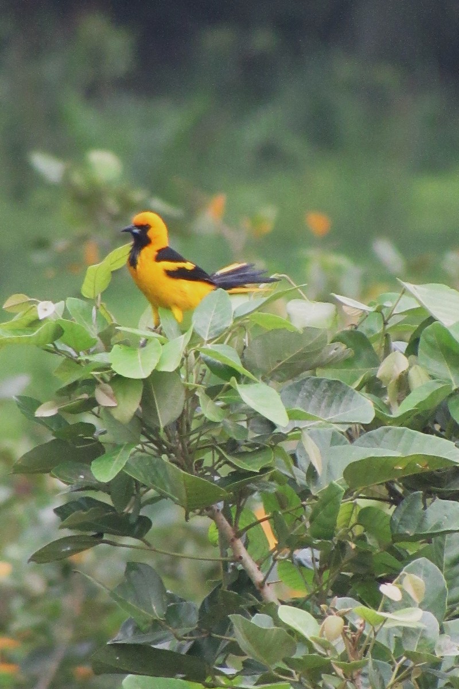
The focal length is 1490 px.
<question>Estimate the camera's range to point (326,317).</question>
<answer>1.89 m</answer>
<question>What's the depth of the branch at (242,554) in this frame?</question>
<answer>1.82 m</answer>
<question>What depth does the camera see point (319,530) at?</question>
<answer>1.76 m</answer>
<question>Please compute the straight-line distance between the branch at (242,554) and the green leaf at (148,662).</question>
<answer>0.17 m</answer>
<question>From this vantage point, how far off is the green leaf at (148,662)?</question>
<answer>1.81 m</answer>
<question>Can you tell how far point (358,588) is from the camera?</question>
<answer>1.85 m</answer>
<question>How far is point (206,326) from point (358,588)?</question>
<answer>0.38 m</answer>
<question>Find the distance between point (206,326) and the camera.</question>
<answer>1.77 m</answer>
